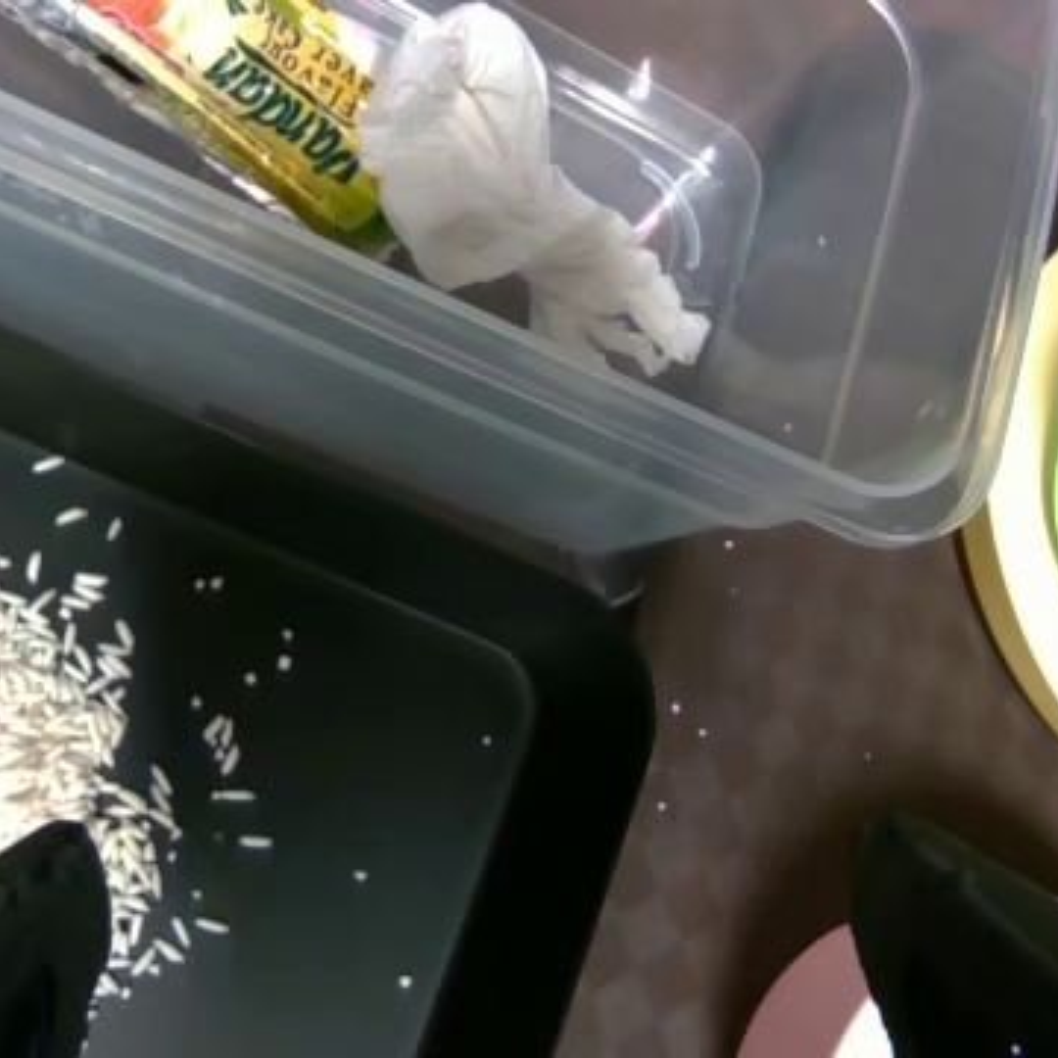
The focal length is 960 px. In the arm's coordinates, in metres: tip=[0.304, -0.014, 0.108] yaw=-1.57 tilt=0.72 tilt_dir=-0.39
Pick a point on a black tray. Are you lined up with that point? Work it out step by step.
Black tray: at (454, 650)
Where the gripper would land if it went straight down: (299, 792)
Error right in the image: about 0.034 m
Error up in the image: about 0.030 m
Image right, in the arm's axes = (cos(yaw), sin(yaw)) = (cos(-1.57), sin(-1.57)) = (0.001, -1.000)
Image up, in the arm's axes = (-sin(yaw), cos(yaw)) = (1.000, 0.001)
Move = error right * image right + error up * image up = 0.034 * (0.001, -1.000) + 0.030 * (1.000, 0.001) = (0.030, -0.034) m
Goal = tip + move = (0.304, -0.014) + (0.030, -0.034) = (0.334, -0.048) m
Distance to move = sqrt(0.030^2 + (-0.034)^2) = 0.045 m
Lined up (within 0.02 m)? 0.045 >= 0.02, so no
